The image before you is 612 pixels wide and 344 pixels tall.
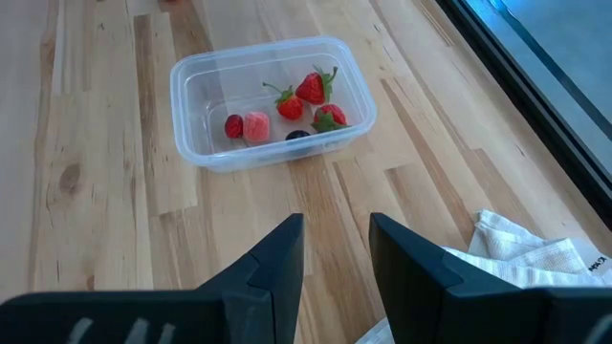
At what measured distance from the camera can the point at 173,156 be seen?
0.300 meters

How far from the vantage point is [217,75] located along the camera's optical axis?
31.4 cm

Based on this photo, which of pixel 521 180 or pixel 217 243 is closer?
pixel 217 243

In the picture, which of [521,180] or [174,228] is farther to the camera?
[521,180]

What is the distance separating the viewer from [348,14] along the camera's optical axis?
418mm

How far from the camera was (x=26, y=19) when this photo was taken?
1.210 ft

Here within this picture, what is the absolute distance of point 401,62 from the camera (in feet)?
1.259

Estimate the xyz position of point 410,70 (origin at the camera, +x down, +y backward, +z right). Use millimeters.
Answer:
(-128, -379, 125)

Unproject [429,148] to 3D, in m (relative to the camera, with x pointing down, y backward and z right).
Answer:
(-0.028, -0.327, 0.128)

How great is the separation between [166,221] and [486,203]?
30.0cm

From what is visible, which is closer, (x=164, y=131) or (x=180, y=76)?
(x=180, y=76)

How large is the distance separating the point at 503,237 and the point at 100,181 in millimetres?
365

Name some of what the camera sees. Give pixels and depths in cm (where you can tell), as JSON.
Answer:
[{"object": "dark berry", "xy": [298, 134]}, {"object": "cloth", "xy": [521, 252], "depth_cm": 26.0}]

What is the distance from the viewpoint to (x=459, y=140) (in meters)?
0.334

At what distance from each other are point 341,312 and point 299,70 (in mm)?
250

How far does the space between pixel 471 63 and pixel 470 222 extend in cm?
21.9

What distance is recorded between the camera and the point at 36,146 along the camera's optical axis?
0.294 metres

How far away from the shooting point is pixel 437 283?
60mm
